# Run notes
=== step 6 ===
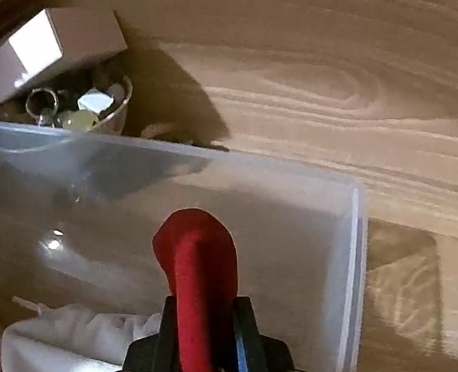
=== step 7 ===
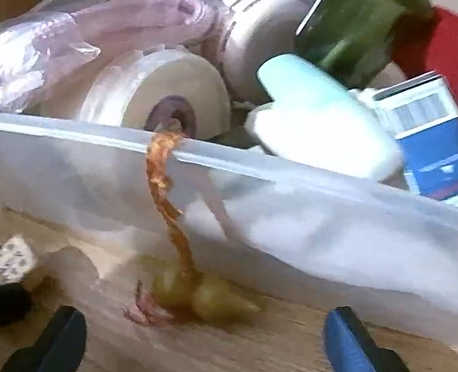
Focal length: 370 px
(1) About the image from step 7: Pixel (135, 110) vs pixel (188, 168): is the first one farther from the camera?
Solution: Yes.
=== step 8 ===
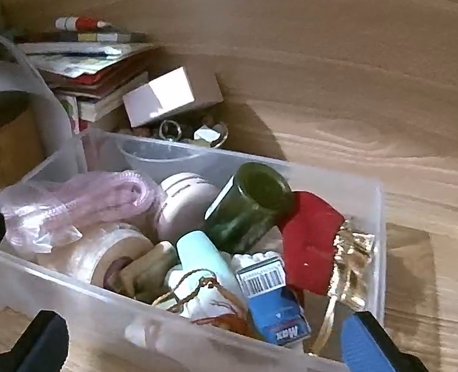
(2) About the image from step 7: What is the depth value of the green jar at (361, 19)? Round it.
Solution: 12 centimetres.
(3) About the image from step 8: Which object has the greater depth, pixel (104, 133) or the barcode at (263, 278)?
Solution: Pixel (104, 133).
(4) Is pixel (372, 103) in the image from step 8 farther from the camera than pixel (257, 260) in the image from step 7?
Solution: Yes.
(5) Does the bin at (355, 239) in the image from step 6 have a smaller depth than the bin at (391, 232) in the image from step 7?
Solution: No.
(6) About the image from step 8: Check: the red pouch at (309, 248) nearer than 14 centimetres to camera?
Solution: No.
